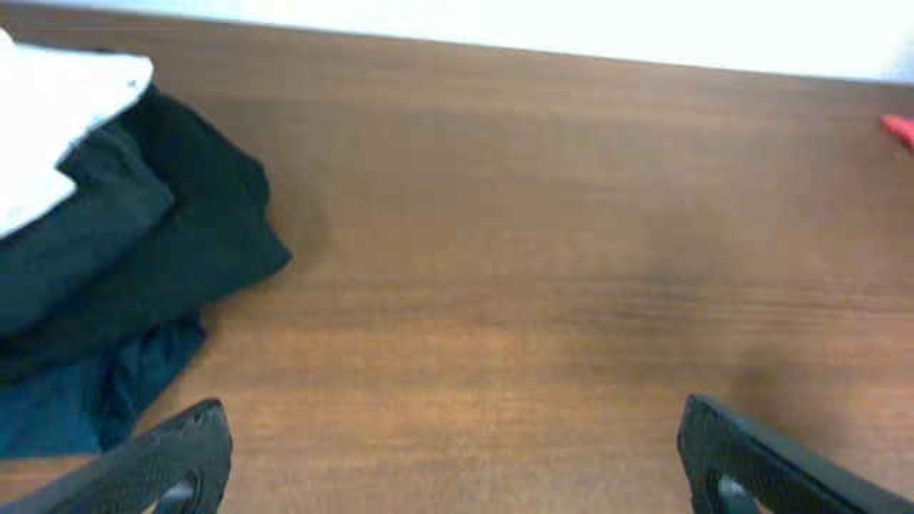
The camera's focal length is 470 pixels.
The fingertips lie closer to one of the white fabric located at <67, 87> and the cloth located at <54, 254>: the cloth.
